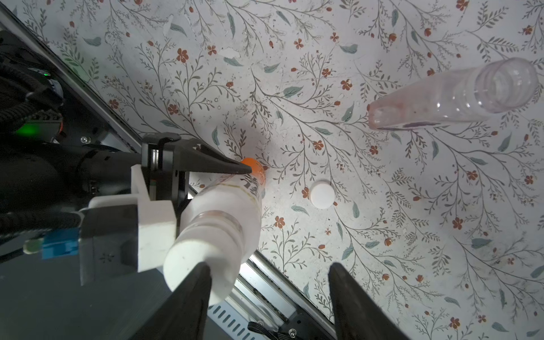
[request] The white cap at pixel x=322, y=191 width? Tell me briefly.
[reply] Approximately 42 mm.
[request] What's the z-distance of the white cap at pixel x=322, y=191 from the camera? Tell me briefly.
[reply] Maybe 296 mm.
